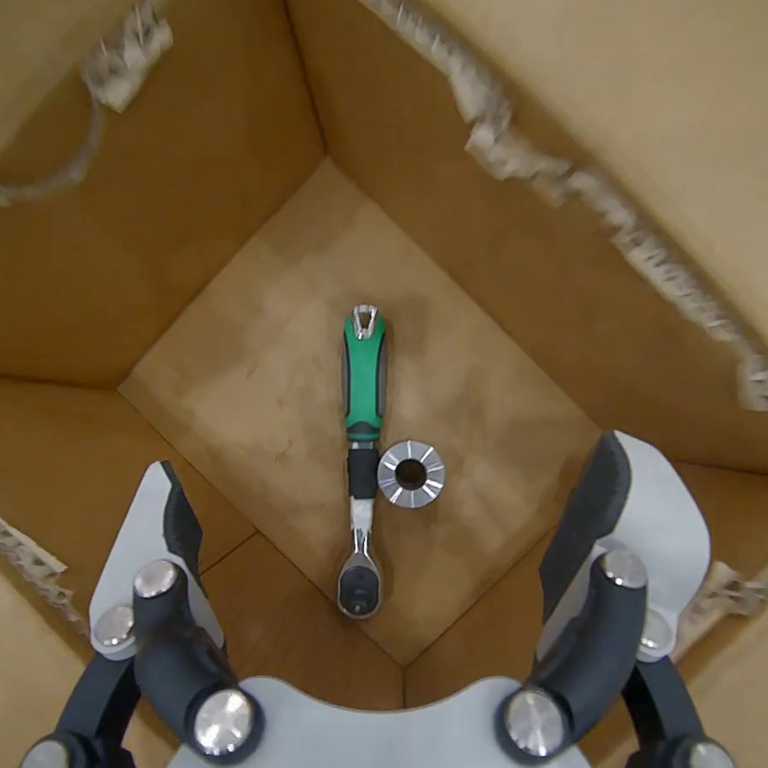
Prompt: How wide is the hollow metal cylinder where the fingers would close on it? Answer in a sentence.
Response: The hollow metal cylinder is roughly 4.0 centimetres across.

